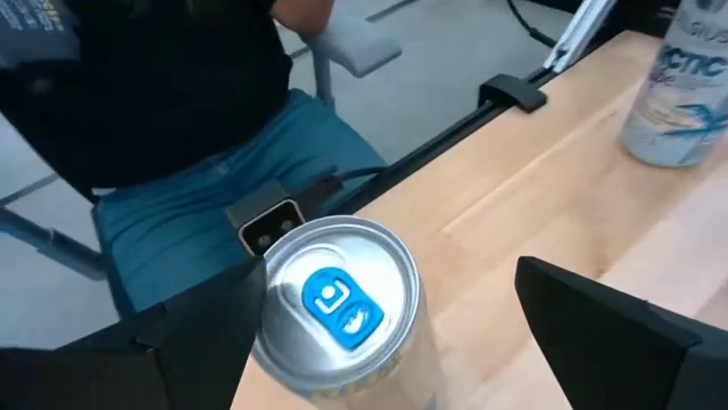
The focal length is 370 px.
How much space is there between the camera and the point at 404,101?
1.425 meters

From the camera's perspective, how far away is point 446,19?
1.823 metres

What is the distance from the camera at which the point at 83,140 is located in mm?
428

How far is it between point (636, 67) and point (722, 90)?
151mm

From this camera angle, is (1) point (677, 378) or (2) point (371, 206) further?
(2) point (371, 206)

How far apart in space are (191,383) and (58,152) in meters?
0.505

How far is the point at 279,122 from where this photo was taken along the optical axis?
55.8 cm

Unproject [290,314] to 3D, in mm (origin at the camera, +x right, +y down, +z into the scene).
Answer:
(-20, 30, 102)

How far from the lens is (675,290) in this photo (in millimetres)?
217

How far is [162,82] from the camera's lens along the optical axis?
16.45 inches

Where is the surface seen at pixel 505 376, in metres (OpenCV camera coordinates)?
(0.079, 0.093, 0.202)

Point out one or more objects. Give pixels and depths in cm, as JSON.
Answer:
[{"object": "can", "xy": [332, 306], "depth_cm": 10.0}]

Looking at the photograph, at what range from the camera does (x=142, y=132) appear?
0.442m

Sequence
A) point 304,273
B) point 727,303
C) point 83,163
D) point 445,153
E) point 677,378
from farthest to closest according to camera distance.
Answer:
point 83,163
point 445,153
point 727,303
point 304,273
point 677,378

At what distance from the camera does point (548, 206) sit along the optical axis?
267mm

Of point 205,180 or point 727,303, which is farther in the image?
point 205,180

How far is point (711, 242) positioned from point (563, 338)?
22.7cm

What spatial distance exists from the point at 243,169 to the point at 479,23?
164.8 cm
